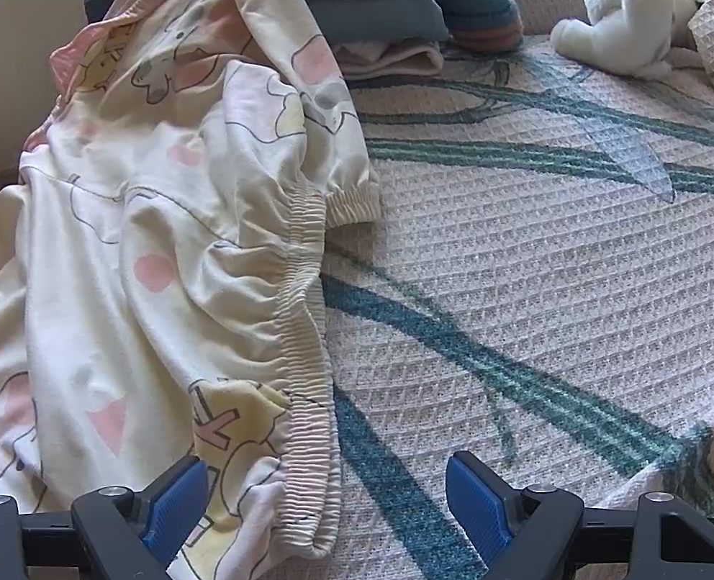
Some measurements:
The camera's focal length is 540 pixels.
distance point 234,518 to point 565,394 (cm): 14.2
distance point 191,436 to point 697,334 (cm): 22.9
distance point 509,342 to point 101,447 (cm): 17.8
point 101,447 camera distance (cm): 19.2
